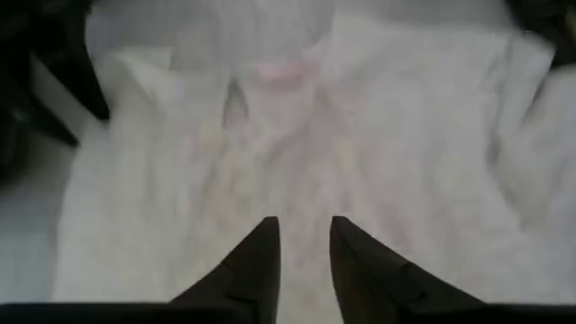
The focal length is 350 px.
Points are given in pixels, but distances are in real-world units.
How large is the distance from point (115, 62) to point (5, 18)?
0.09 metres

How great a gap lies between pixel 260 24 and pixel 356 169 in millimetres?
159

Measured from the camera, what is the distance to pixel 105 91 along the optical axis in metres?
0.27

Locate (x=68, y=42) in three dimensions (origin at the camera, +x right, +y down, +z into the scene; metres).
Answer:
(-0.142, -0.078, 0.220)

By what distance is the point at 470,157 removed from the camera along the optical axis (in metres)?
0.21

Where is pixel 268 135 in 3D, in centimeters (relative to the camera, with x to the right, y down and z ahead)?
(-1.4, -1.8, 24.2)

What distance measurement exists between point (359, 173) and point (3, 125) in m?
0.27

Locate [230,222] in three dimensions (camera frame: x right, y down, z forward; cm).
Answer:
(-3.6, 3.8, 21.5)

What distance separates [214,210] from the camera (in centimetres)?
22.0

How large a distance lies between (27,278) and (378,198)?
0.23 metres

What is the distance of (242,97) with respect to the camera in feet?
0.86

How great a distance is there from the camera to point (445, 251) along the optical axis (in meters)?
0.19

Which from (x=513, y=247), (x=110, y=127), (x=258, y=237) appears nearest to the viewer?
(x=258, y=237)

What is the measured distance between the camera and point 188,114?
258mm

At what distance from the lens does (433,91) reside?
242mm

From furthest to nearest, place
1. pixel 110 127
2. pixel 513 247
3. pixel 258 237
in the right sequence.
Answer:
pixel 110 127
pixel 513 247
pixel 258 237

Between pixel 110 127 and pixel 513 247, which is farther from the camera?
pixel 110 127

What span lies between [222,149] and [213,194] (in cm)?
3.4

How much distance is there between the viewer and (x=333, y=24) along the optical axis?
0.28 meters

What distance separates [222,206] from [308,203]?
2.16 inches

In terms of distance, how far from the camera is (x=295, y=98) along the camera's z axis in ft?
0.83

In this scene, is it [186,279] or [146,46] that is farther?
[146,46]

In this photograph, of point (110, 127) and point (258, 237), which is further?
point (110, 127)
